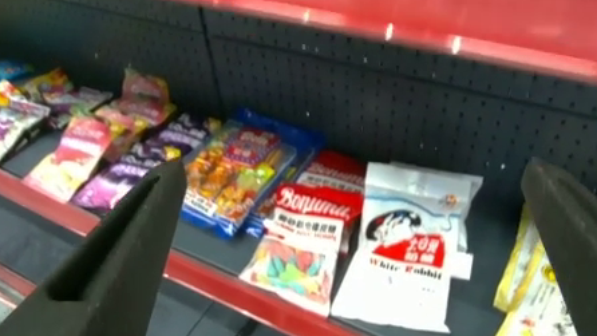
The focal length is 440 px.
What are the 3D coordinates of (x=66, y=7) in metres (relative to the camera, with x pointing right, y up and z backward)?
(-0.445, 0.307, -0.880)

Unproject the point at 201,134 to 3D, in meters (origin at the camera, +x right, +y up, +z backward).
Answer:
(-0.169, 0.057, -0.785)

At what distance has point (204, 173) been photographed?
68.4 cm

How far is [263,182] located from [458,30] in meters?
0.48

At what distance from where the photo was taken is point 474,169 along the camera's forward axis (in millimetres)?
649

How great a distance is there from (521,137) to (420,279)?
9.46 inches

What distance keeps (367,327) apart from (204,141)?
406 millimetres

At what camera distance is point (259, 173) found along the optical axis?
67.7 centimetres

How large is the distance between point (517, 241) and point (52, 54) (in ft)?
3.31

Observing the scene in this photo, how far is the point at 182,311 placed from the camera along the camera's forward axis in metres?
0.99

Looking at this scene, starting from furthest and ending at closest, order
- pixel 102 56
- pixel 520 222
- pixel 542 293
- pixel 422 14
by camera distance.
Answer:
1. pixel 102 56
2. pixel 520 222
3. pixel 542 293
4. pixel 422 14

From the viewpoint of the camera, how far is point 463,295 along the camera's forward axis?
53.4 centimetres

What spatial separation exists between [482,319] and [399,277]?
0.361 feet

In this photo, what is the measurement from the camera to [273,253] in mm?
581

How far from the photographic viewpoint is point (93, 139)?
30.05 inches

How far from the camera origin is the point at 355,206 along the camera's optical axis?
1.955 ft

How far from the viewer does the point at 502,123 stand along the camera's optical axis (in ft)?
1.90

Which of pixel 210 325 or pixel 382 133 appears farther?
pixel 210 325

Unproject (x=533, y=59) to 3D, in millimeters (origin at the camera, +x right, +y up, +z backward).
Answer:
(110, 50, -202)

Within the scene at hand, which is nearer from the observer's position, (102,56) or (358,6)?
(358,6)

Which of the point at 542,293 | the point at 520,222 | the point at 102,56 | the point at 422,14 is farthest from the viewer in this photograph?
the point at 102,56

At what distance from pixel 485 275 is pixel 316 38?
1.306ft
